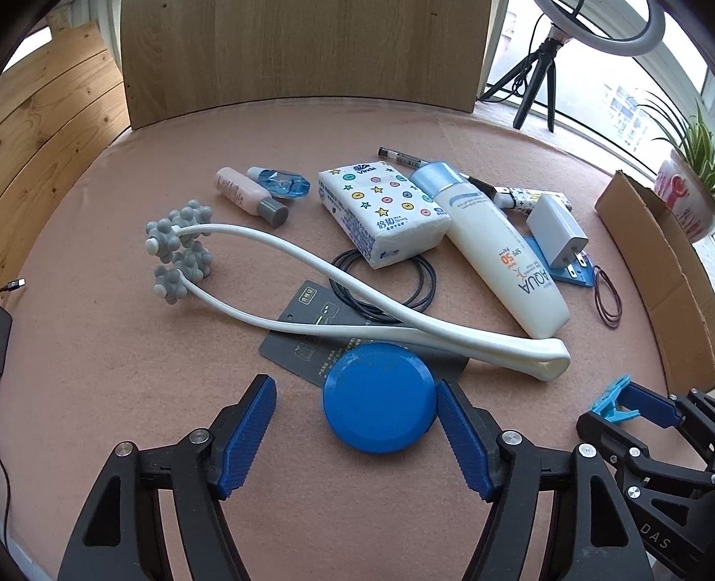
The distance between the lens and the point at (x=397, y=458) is 4.3 inches.
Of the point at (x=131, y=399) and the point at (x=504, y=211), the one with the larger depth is the point at (x=504, y=211).
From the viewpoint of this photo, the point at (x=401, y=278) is 6.4 inches away.
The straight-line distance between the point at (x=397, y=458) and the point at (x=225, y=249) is 6.1 inches.
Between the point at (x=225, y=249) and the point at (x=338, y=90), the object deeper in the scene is the point at (x=338, y=90).
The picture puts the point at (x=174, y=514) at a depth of 3.2 inches.
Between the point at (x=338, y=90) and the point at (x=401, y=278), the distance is 12.6 inches.
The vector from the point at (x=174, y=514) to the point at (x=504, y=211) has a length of 11.8 inches.
